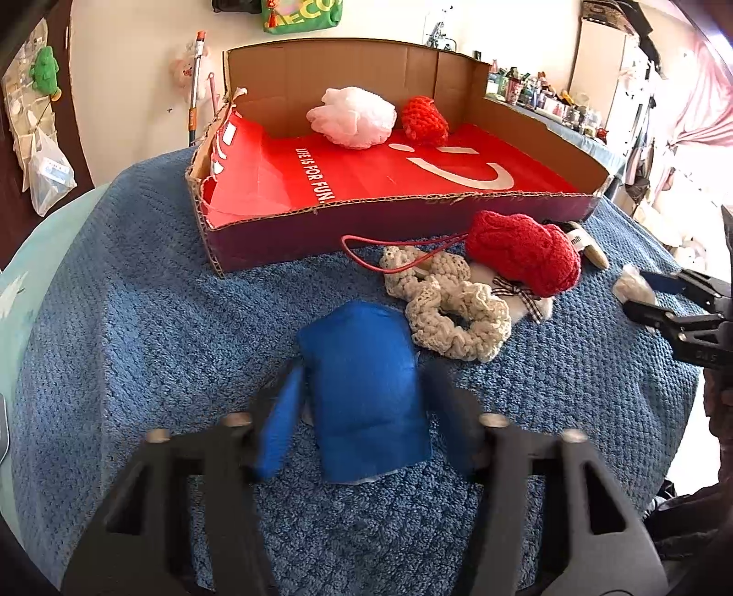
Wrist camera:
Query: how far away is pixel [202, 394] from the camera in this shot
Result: 102mm.
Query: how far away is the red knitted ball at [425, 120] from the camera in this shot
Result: 304mm.
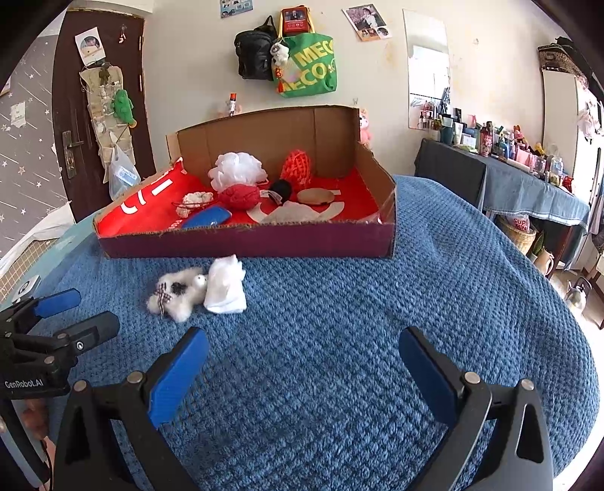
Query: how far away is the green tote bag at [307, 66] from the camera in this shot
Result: 853mm.
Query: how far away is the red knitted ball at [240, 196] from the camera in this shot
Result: 284mm.
